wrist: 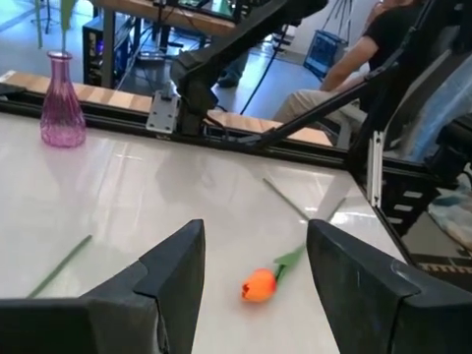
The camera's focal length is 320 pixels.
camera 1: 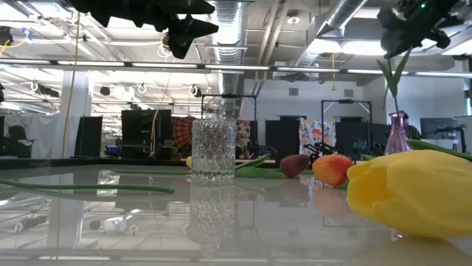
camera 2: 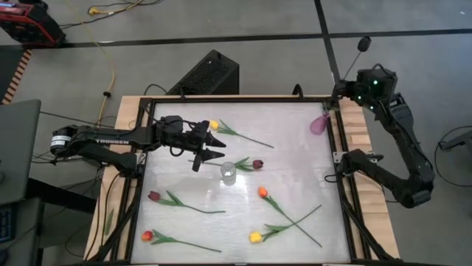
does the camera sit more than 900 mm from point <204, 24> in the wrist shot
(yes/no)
Yes.
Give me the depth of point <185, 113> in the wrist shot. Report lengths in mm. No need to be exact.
607 mm.
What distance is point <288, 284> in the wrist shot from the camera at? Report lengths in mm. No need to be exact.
416 mm.
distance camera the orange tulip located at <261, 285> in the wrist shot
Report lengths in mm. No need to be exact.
364 mm.
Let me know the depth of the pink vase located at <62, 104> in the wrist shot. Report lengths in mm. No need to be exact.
496 mm.
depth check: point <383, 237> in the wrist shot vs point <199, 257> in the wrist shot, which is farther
Point <383, 237> in the wrist shot.
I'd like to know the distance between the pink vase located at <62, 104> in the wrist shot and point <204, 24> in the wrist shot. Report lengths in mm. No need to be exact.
1456 mm.
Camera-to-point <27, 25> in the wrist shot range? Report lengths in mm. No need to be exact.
3308 mm.
